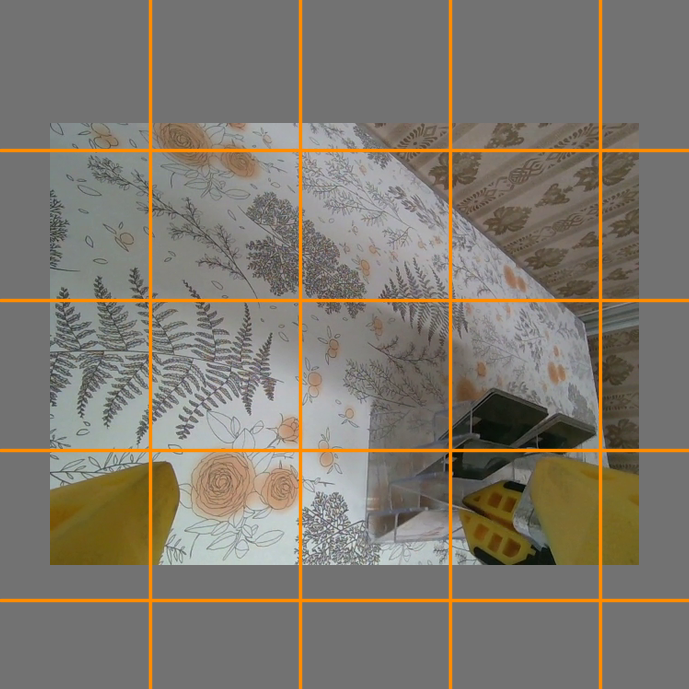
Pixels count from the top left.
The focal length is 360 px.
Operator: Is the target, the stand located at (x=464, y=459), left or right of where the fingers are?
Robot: right
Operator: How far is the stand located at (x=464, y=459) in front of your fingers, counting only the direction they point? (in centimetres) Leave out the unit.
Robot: 12.5
